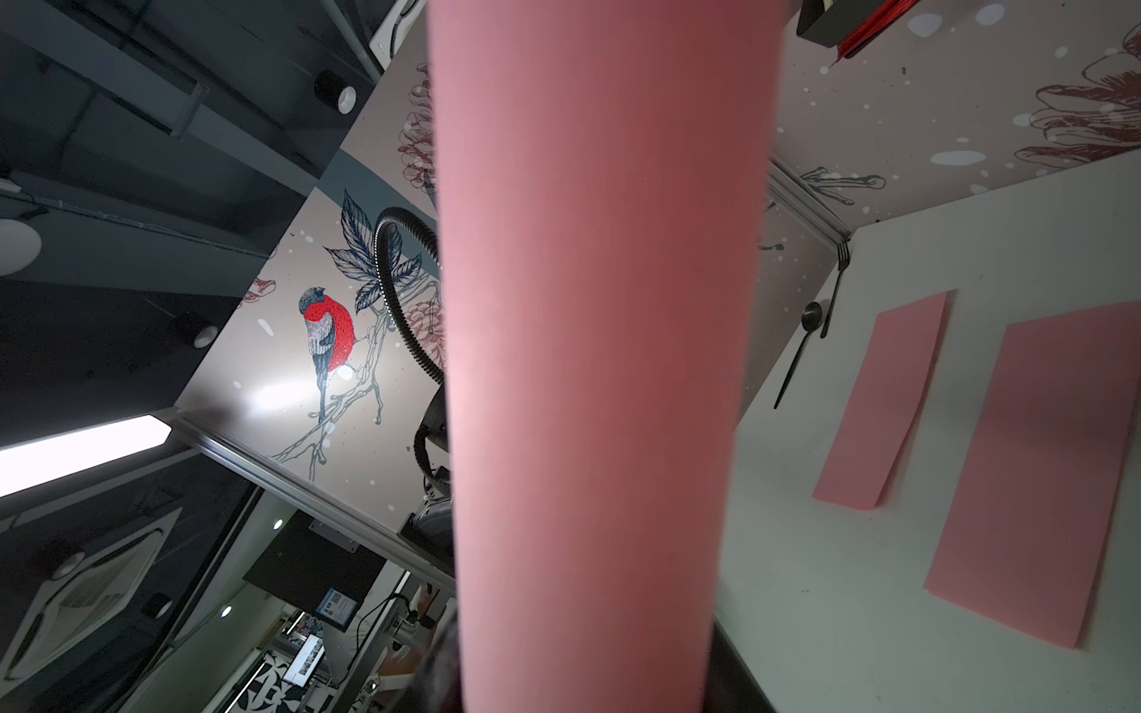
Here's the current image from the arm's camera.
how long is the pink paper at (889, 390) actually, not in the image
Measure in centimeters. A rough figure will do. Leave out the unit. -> 30
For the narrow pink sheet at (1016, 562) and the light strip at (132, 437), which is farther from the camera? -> light strip
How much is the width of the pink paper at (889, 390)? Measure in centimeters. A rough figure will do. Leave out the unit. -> 9
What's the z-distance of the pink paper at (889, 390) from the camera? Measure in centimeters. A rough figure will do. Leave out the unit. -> 55
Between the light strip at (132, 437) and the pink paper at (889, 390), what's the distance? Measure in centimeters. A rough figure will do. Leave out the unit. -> 113
